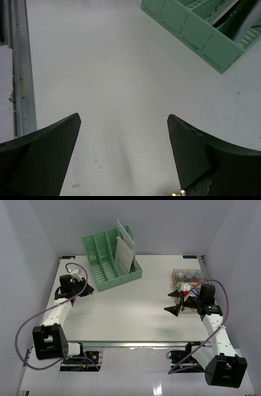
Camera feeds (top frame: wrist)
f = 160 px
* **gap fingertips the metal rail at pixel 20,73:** 0.360 m
